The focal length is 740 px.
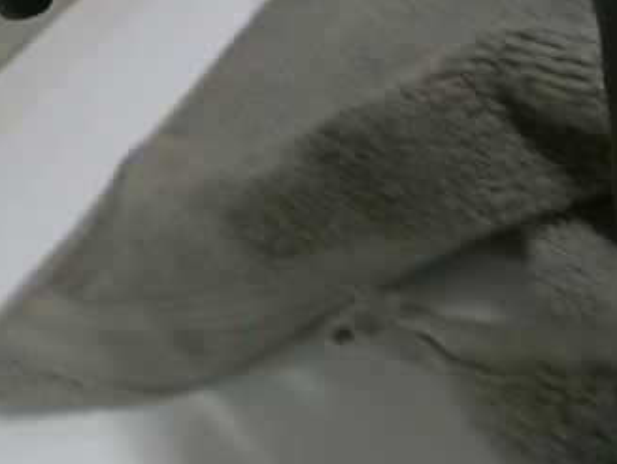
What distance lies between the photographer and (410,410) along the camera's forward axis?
0.701 ft

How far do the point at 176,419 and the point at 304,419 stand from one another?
50 millimetres

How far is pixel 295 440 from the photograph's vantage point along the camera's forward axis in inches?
8.83

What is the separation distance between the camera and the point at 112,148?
43.0 cm

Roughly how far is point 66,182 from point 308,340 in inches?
9.54

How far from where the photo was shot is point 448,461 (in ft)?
0.65

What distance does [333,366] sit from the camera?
23.6 cm

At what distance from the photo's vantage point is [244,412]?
241mm

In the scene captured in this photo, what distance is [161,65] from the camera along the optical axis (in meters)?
0.48

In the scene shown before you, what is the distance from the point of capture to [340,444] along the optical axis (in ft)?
0.71

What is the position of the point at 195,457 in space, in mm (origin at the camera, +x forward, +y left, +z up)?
(237, 37, -72)

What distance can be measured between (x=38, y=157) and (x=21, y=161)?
2.2 cm

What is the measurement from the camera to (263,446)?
0.23 m

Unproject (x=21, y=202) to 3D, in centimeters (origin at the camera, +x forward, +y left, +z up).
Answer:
(44.3, 17.8, 1.8)

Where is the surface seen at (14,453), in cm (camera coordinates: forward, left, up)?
(28.1, 11.5, -8.6)
